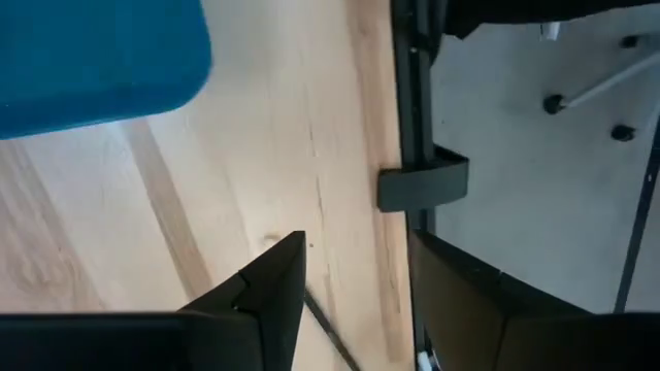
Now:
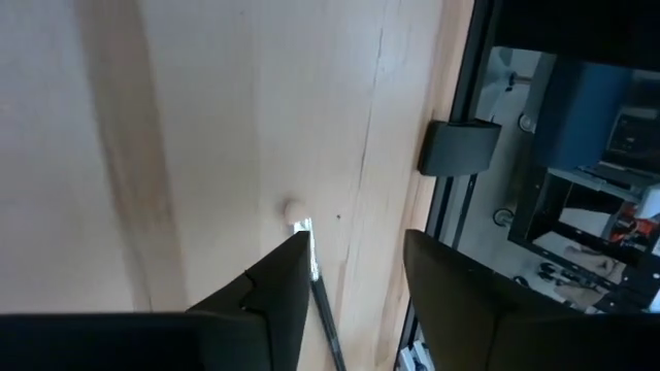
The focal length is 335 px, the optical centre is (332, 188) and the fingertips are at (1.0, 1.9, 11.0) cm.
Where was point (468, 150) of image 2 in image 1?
[433, 186]
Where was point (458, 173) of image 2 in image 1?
[429, 205]
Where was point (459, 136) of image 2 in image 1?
[417, 178]
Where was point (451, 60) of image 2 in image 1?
[384, 125]
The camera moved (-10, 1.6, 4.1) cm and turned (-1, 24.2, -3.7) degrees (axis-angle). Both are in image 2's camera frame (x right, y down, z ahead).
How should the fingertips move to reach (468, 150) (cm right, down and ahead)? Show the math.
Same point in image 1: (433, 186)
Lens distortion: small
Corrected for the turn = (433, 186) rotated by (1, -24.2, 3.7) degrees = (289, 182)
Parallax in x = 289 − 468 = -179 px
Pixels from centre = 289 − 332 = -43 px
Depth = (focal length × move right − pixels from centre × move ahead) / parallax = (335 × (-10) − (-43) × 4.1) / (-179) = (-3350 − (-176.3)) / (-179) = -3173.7 / (-179) = 17.7 cm
Right of the camera = (x − centre x) × depth / focal length = (468 − 332) × 17.7 / 335 = 7.2 cm
Down from the camera = (y − centre y) × depth / focal length = (150 − 188) × 17.7 / 335 = -2.0 cm
From the fingertips = (right, down, depth) − fingertips = (7.2, -2.0, 17.7) − (1.0, 1.9, 11.0) = (6.2, -3.9, 6.7) cm
Between the fingers? no
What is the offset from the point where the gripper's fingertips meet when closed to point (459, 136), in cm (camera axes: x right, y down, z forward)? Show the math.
Same point in image 1: (417, 178)
Lens distortion: small
Corrected for the turn = (417, 178) rotated by (1, -24.2, 3.7) degrees = (274, 173)
Parallax in x = 274 − 459 = -185 px
Pixels from centre = 274 − 332 = -58 px
Depth = (focal length × move right − pixels from centre × move ahead) / parallax = (335 × (-10) − (-58) × 4.1) / (-185) = (-3350 − (-237.8)) / (-185) = -3112.2 / (-185) = 16.8 cm
Right of the camera = (x − centre x) × depth / focal length = (459 − 332) × 16.8 / 335 = 6.4 cm
Down from the camera = (y − centre y) × depth / focal length = (136 − 188) × 16.8 / 335 = -2.6 cm
From the fingertips = (right, down, depth) − fingertips = (6.4, -2.6, 16.8) − (1.0, 1.9, 11.0) = (5.4, -4.5, 5.8) cm
Between the fingers? no
